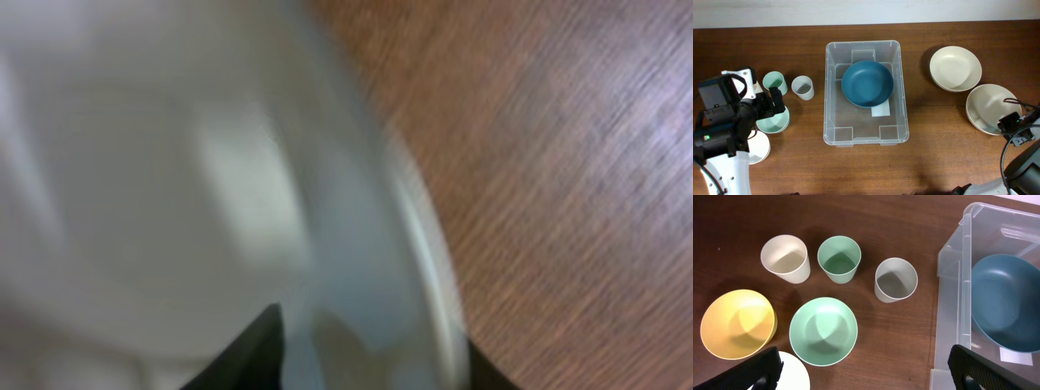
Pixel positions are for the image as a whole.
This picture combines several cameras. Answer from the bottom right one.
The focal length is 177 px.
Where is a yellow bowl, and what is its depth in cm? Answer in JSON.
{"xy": [737, 323], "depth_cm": 34.3}
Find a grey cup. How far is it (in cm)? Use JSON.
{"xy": [895, 279], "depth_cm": 38.4}
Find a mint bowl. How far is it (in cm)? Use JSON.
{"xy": [823, 330], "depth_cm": 35.6}
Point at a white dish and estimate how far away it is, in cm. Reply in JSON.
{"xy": [793, 373], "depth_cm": 32.0}
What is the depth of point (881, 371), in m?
0.348
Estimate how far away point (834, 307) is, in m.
0.355
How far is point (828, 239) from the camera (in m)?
0.319
